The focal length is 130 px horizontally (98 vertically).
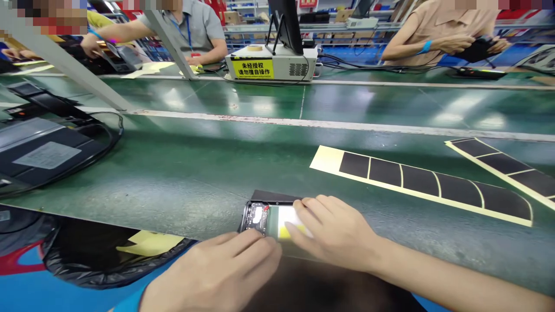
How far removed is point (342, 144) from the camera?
0.371 meters

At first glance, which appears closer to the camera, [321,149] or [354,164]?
[354,164]

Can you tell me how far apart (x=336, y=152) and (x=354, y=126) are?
16.0 centimetres

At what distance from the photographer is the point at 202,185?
298mm

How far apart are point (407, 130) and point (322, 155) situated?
312 mm

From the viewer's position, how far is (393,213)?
0.249 meters

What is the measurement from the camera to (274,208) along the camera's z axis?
21.7 centimetres

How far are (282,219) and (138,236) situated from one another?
0.779m

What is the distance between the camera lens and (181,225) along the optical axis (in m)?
0.243

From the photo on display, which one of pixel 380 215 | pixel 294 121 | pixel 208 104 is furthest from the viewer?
pixel 208 104

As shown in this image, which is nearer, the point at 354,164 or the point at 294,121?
the point at 354,164

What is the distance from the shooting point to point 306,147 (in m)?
0.365

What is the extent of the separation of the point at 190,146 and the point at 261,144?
0.204 meters

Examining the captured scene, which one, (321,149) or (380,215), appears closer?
(380,215)

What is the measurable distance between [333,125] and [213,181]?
16.08 inches

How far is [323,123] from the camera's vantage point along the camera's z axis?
17.37 inches

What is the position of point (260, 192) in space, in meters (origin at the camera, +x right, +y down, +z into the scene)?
(-0.032, 0.098, 0.276)

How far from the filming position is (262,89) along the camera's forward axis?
79.7cm

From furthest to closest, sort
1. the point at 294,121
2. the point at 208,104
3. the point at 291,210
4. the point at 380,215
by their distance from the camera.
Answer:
the point at 208,104 > the point at 294,121 > the point at 380,215 > the point at 291,210

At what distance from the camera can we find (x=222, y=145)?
14.98 inches

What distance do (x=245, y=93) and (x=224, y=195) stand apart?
84.0cm

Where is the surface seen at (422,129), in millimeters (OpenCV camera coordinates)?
(453, -112, 418)

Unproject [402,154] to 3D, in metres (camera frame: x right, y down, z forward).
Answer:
(0.323, -0.007, 0.347)
